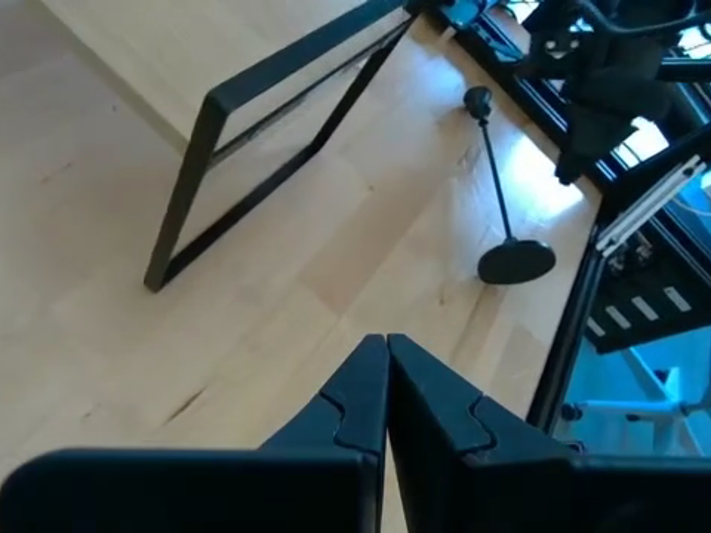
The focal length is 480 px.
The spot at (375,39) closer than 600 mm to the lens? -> Yes.
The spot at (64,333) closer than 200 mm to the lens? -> No.
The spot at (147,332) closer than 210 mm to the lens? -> No.
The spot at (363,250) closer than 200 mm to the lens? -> No.
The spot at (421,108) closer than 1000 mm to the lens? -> Yes.
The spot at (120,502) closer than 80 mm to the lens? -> Yes.
